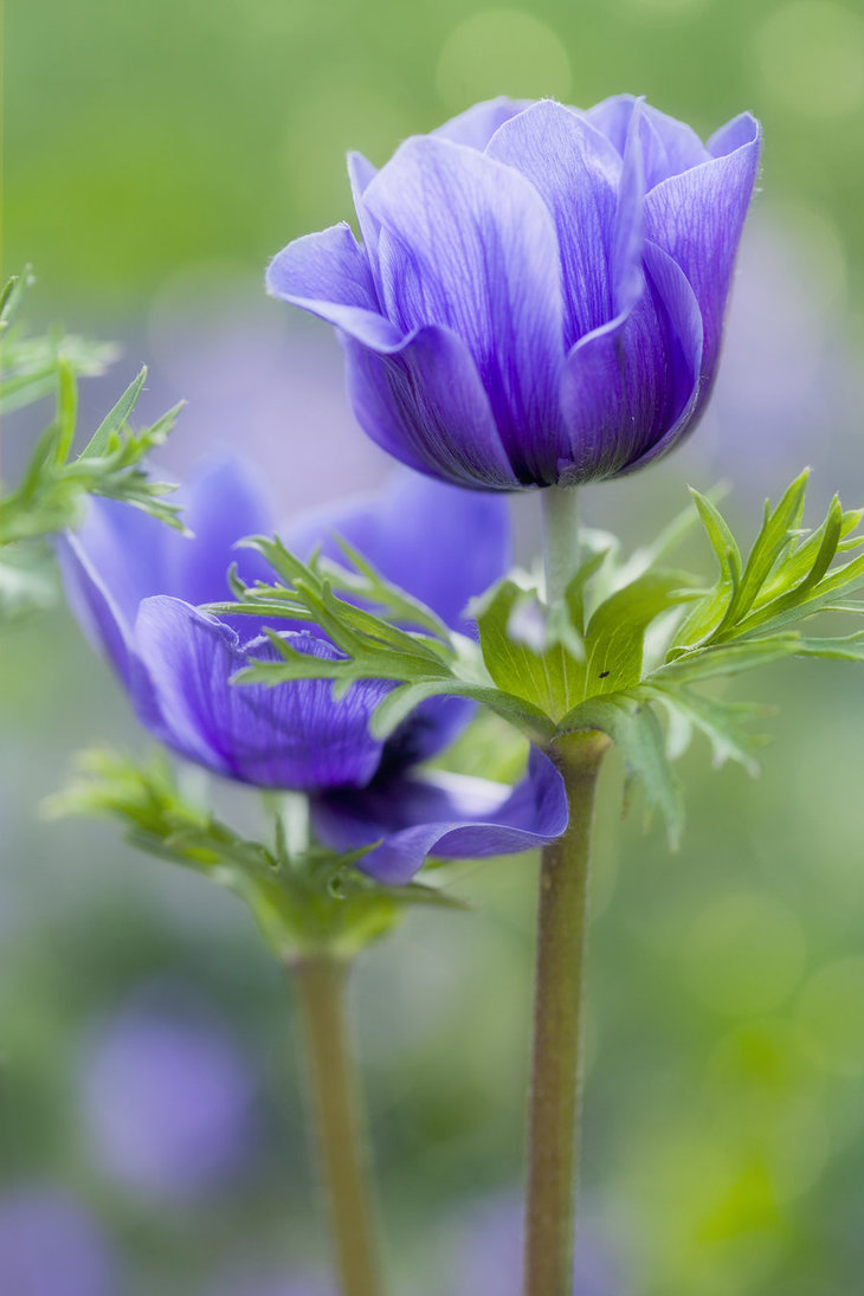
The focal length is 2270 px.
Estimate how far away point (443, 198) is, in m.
0.22
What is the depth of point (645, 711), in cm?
22.1
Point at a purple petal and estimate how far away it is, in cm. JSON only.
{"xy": [478, 282], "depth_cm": 22.0}
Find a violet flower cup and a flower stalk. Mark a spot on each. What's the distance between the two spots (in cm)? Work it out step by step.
Violet flower cup: pixel (305, 715), depth ≈ 24.0 cm
Flower stalk: pixel (560, 540), depth ≈ 23.1 cm
Difference in the image plane ≈ 3.2 cm
Depth difference = 24.0 − 23.1 = 0.9 cm
Distance = √(difference in the image plane² + depth difference²) = √(3.2² + 0.9²) = 3.3 cm
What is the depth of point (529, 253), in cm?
21.7
